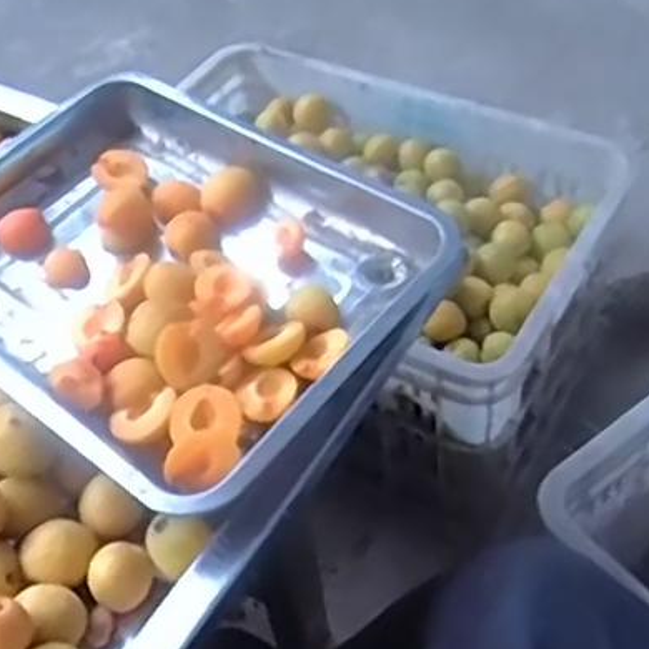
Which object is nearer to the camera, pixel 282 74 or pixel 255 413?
pixel 255 413

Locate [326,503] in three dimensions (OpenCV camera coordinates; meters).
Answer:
(0.002, 0.188, 1.030)

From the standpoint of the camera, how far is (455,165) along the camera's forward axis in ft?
3.440

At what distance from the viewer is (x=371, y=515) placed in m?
1.030

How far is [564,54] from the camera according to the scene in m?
1.527

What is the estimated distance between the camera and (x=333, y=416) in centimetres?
57.9

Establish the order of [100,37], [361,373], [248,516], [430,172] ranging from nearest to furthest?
[248,516] → [361,373] → [430,172] → [100,37]

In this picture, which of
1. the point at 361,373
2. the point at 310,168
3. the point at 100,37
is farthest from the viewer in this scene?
the point at 100,37

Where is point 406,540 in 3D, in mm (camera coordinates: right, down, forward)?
(86, 225, 1026)

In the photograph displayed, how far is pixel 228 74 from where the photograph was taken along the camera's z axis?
1.185 metres

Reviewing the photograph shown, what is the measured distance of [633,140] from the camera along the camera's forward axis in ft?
4.849

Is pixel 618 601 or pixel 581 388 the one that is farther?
pixel 581 388

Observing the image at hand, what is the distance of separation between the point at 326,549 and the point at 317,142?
0.450 meters

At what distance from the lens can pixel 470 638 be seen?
0.529 m

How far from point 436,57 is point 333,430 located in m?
1.204

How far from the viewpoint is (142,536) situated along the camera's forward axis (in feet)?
1.846

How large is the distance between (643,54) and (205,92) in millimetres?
752

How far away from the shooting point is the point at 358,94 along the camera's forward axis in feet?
3.619

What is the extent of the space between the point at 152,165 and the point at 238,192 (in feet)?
0.316

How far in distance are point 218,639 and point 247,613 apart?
14.7 centimetres

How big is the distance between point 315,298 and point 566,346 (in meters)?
0.536

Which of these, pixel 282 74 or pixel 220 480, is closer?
pixel 220 480

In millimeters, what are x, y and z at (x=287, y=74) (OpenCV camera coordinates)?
(-45, -302, 1148)
